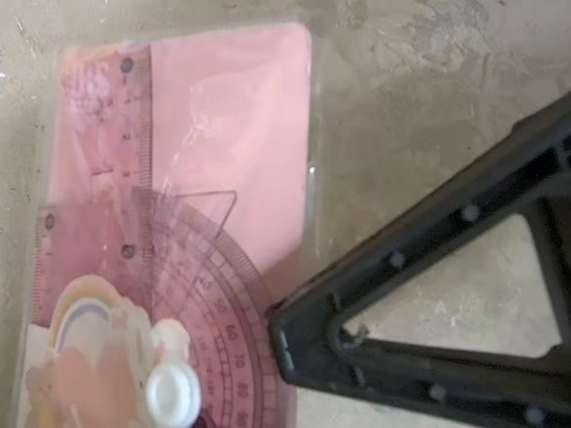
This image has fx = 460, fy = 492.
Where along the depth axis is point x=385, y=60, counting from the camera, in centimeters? about 27.8 cm
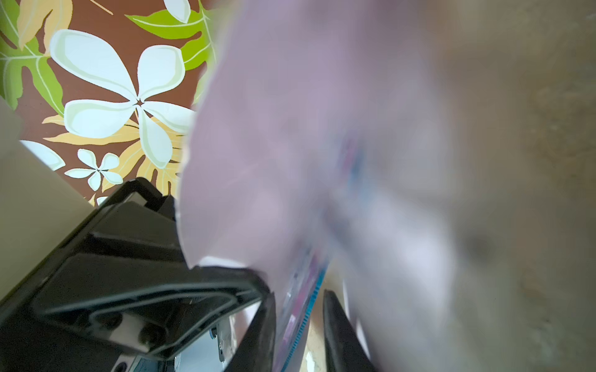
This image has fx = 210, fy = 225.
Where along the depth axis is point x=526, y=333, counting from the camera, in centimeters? about 7.9 cm
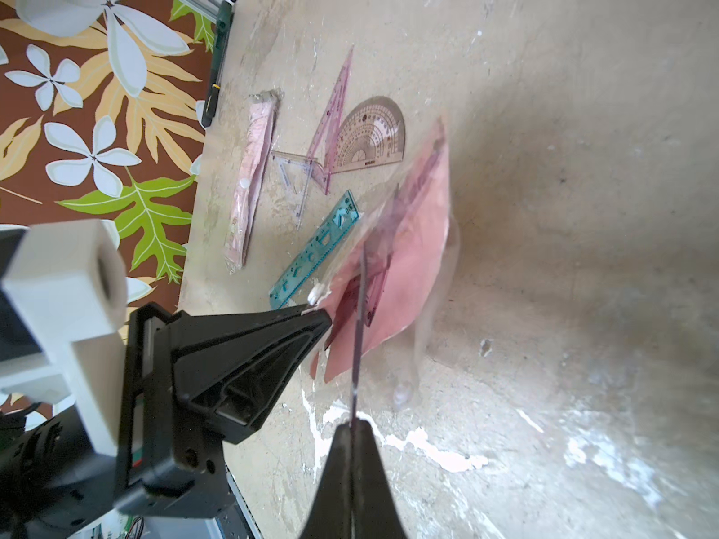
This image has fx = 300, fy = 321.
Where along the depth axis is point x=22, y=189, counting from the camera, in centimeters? about 51.3 cm
